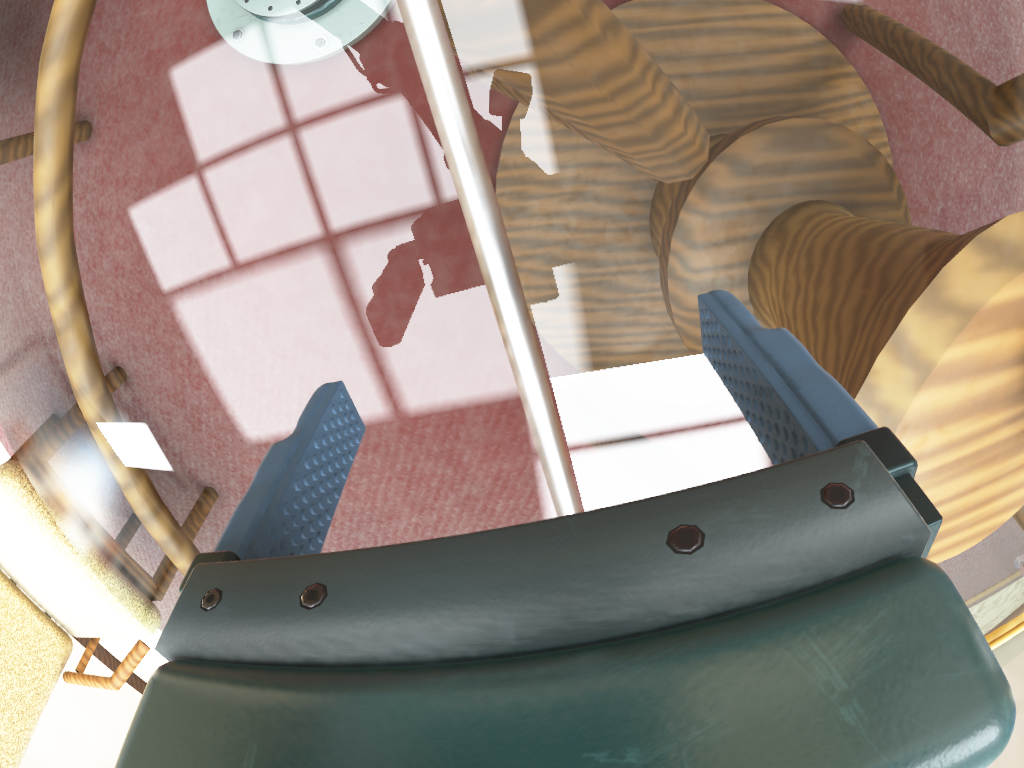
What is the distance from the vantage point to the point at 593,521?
6.4cm

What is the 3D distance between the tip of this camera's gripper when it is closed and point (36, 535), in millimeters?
1146

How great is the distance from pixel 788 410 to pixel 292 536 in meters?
0.111

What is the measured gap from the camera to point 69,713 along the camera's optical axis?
1.567 m

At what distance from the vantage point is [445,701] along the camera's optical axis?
46 millimetres

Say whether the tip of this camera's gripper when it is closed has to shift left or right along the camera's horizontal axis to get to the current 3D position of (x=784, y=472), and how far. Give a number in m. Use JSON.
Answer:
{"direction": "right", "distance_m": 0.033}

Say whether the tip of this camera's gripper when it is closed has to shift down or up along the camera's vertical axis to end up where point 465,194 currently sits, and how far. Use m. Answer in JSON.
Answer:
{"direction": "up", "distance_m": 0.051}

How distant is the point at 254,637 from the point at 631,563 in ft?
0.170

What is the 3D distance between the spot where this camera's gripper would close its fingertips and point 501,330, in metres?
0.023

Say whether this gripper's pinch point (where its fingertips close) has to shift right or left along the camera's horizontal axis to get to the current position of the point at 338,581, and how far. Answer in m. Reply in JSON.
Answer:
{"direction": "left", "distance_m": 0.027}

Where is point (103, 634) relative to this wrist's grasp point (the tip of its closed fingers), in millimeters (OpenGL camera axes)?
(-1022, -631, -721)

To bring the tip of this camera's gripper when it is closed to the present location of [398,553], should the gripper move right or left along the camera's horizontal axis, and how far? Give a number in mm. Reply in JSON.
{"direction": "left", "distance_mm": 18}

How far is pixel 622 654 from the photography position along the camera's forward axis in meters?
0.046

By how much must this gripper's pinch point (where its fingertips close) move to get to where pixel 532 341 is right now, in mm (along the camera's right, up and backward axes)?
(4, 9, -20)

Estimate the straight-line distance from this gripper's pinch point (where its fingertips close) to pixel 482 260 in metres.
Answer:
0.035

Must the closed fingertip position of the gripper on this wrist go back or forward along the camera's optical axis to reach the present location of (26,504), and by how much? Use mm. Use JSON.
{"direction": "forward", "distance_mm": 508}

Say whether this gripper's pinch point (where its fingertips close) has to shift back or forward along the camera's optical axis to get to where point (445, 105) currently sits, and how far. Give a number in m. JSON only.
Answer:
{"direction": "back", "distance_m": 0.022}

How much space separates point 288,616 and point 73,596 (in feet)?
4.257

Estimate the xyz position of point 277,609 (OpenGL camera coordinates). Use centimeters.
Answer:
(-3.3, -3.2, -6.3)

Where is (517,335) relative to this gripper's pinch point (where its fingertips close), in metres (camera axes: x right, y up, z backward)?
(-0.001, 0.010, -0.017)
